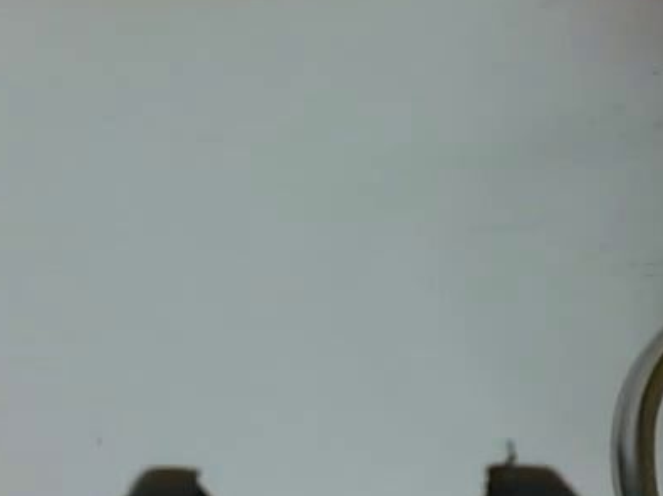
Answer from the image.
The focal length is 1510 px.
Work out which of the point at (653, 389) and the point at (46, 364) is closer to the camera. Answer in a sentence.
For the point at (653, 389) versus the point at (46, 364), closer to the camera is the point at (653, 389).
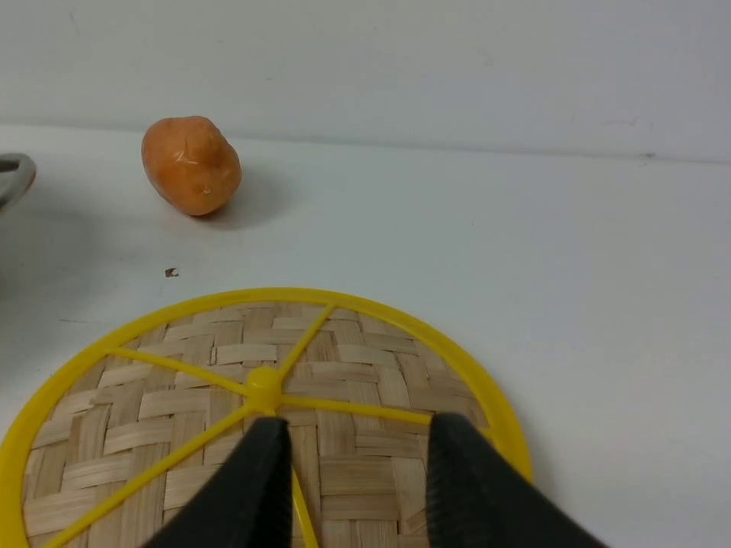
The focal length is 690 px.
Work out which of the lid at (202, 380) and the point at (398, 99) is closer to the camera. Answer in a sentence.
For the lid at (202, 380) versus the point at (398, 99), closer to the camera is the lid at (202, 380).
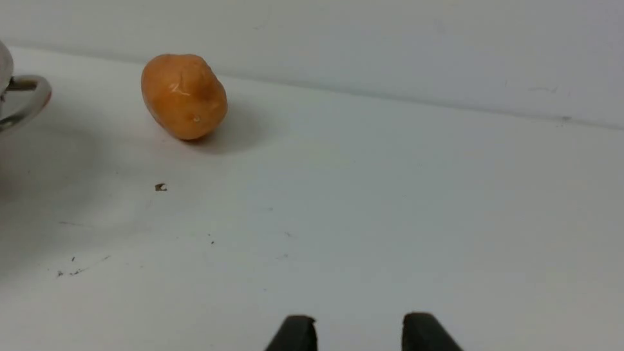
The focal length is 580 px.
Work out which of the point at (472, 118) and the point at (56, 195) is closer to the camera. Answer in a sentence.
For the point at (472, 118) versus the point at (56, 195), closer to the camera is the point at (56, 195).
